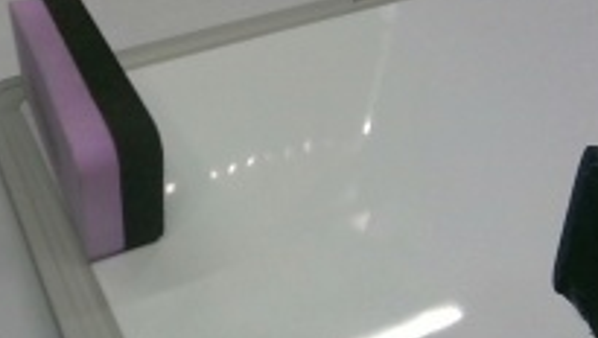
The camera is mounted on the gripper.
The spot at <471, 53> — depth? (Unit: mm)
About 332 mm from the camera.
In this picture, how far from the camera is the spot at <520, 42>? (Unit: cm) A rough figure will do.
That's 35 cm.
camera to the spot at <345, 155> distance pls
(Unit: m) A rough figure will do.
That's 0.27 m.
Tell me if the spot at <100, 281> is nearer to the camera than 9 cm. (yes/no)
No
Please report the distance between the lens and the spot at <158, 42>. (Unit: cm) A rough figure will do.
Somewhere near 31 cm.
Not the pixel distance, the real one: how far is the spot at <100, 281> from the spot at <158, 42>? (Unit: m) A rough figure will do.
Just about 0.14 m.
